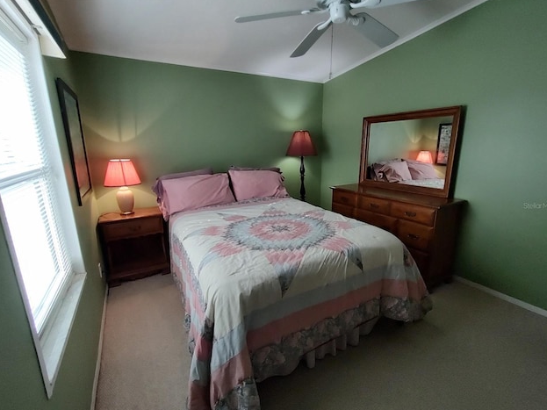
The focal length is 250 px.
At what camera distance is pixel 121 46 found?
2.45 metres

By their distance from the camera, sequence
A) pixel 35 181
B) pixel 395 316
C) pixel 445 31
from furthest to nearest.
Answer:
pixel 445 31 → pixel 395 316 → pixel 35 181

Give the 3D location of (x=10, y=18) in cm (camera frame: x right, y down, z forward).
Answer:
(-116, -82, 112)

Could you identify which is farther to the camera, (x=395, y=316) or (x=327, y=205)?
(x=327, y=205)

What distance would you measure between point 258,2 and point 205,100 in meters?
1.37

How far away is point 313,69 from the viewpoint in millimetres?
3388

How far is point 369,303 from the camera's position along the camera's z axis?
1.64 m

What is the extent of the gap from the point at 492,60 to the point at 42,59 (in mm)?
3200

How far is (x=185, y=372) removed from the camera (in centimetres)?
155

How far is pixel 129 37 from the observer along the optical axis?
230cm

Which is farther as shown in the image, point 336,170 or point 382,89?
point 336,170

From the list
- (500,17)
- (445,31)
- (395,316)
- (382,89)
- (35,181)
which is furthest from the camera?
(382,89)

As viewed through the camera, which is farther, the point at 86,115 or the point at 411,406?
the point at 86,115

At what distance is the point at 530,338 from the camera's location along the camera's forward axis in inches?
68.6

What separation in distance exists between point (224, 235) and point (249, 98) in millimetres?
2244

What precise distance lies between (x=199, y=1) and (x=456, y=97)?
93.3 inches

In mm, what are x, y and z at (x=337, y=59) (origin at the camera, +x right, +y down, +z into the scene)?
(800, -1814, 3131)

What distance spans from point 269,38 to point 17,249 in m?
2.58

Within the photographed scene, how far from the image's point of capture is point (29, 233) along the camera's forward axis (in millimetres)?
1095

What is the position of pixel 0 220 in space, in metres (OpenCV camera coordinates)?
(-0.76, 0.04, 0.71)

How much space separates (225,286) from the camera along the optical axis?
1217mm

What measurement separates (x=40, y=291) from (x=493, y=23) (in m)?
3.51

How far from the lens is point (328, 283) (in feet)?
4.77
